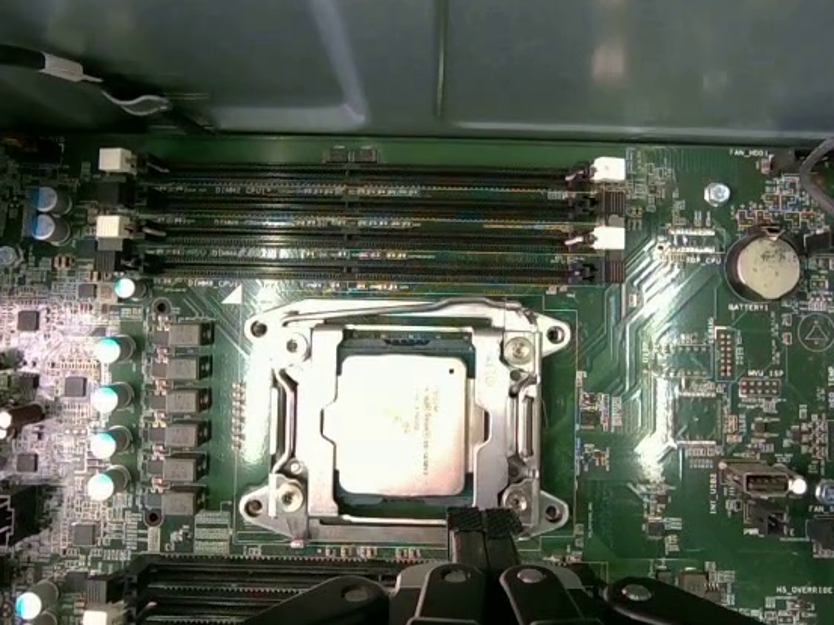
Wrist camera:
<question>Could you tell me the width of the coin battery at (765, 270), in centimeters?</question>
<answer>That'd be about 2.3 cm.</answer>
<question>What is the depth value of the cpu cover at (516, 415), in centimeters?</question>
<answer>18.3 cm or so.</answer>
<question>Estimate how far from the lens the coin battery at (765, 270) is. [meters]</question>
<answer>0.186 m from the camera.</answer>
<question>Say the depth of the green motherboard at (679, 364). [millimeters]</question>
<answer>About 190 mm.</answer>
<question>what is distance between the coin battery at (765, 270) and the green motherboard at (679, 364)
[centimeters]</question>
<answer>Estimated: 3.9 cm.</answer>
